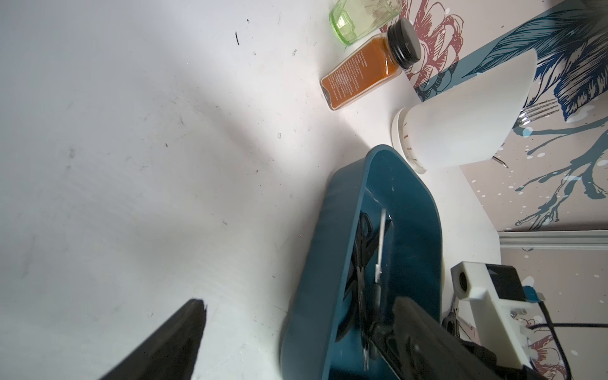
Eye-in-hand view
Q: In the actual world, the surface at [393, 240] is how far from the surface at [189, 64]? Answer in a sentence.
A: The segment joining the surface at [393, 240] and the surface at [189, 64] has a length of 31.1 centimeters.
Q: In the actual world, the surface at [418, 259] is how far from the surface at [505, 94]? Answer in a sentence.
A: The segment joining the surface at [418, 259] and the surface at [505, 94] has a length of 21.1 centimeters.
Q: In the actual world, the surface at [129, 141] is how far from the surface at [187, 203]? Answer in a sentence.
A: The segment joining the surface at [129, 141] and the surface at [187, 203] has a length of 5.3 centimeters.
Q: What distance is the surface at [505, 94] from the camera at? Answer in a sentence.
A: Seen from the camera, the surface at [505, 94] lies at a depth of 25.2 centimeters.
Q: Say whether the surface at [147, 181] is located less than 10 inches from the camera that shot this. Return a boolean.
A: true
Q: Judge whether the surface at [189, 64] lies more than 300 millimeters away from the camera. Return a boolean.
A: false
